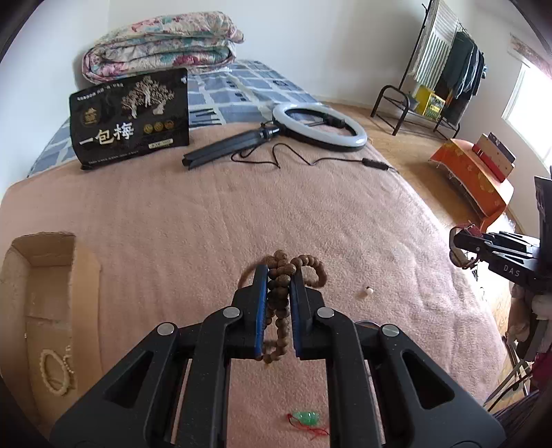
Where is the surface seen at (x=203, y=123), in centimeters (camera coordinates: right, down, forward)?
(-17.6, -22.5, 45.4)

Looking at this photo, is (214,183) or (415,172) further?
(415,172)

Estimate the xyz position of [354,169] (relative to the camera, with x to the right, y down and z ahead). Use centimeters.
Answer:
(15.9, -9.9, 41.1)

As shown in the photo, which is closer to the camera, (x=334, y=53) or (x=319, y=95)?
(x=334, y=53)

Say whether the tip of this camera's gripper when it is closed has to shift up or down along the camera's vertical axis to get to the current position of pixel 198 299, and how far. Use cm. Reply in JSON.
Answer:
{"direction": "down", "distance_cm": 5.2}

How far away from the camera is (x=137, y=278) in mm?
197

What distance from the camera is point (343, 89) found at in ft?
5.232

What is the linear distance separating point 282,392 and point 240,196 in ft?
0.847

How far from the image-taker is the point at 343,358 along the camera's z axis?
51 mm

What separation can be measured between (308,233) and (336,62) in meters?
1.748

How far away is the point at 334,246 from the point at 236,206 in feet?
0.475

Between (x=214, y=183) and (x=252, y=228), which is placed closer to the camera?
(x=252, y=228)

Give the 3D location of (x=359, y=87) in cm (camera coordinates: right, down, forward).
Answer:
(77.2, -121.4, 161.2)

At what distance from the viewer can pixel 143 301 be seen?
18.3 centimetres

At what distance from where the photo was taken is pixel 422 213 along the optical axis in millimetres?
364

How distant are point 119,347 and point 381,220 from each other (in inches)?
15.96

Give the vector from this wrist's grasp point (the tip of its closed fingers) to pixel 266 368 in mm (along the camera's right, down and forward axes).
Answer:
(-10, 112, 37)

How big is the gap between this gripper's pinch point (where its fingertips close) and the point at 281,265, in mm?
13

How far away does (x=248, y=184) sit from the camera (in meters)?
0.326

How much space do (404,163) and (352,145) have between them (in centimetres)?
105.9

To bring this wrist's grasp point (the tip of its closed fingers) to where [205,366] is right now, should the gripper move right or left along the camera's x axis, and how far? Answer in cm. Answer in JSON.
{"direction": "left", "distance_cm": 2.0}

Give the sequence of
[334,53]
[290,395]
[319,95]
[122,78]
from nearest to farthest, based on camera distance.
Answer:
[290,395] < [122,78] < [334,53] < [319,95]

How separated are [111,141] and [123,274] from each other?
0.241m

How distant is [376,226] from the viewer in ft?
1.035

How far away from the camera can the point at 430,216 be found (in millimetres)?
368

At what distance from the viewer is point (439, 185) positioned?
116.3 centimetres

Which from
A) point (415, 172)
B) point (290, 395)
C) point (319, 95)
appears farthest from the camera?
point (319, 95)
